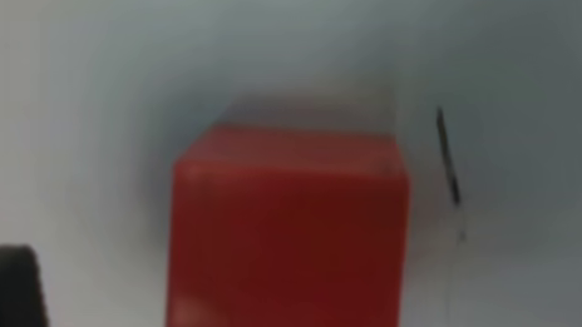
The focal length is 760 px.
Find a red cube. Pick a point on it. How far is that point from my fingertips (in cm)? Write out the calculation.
Where the fingertips would meet: at (332, 272), depth ≈ 12.0 cm
Red cube: at (286, 251), depth ≈ 12.5 cm
Ahead = object depth - fingertip depth = 12.5 - 12.0 = 0.5 cm
Right of the fingertips ≈ -0.7 cm
Down from the fingertips ≈ -0.2 cm
Distance = √(ahead² + right² + down²) = √(0.5² + (-0.7)² + (-0.2)²) = 0.9 cm
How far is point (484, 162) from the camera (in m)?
0.165
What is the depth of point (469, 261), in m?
0.167
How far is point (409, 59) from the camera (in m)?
0.164
